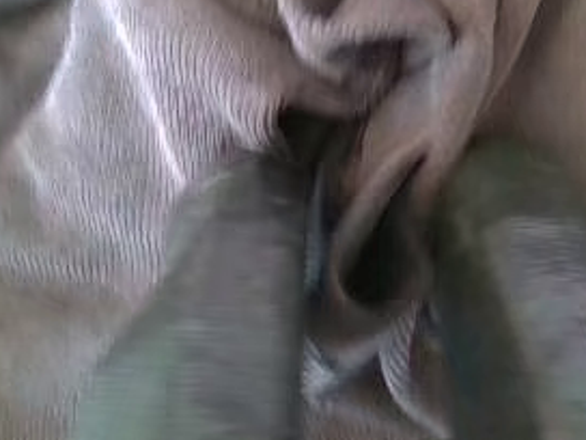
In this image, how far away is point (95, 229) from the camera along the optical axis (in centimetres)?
10.6

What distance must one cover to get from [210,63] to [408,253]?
0.093 ft

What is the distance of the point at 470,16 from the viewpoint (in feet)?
0.270

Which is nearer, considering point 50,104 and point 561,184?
point 561,184

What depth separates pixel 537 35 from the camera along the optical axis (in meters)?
0.087

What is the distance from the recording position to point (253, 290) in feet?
0.215

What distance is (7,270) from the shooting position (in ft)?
0.377

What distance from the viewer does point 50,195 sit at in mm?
109

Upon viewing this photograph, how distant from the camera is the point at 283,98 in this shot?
3.46 inches

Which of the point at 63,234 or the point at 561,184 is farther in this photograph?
the point at 63,234

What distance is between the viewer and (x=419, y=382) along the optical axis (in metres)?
0.095

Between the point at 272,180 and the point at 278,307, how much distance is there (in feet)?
0.066

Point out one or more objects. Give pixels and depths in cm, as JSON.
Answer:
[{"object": "dark garment", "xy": [151, 20], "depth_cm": 9.4}]

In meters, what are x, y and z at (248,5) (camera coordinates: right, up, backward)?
(-0.005, 0.023, -0.092)

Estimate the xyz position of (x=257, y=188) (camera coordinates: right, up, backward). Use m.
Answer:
(-0.003, 0.003, -0.080)

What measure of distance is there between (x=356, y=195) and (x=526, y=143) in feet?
0.059
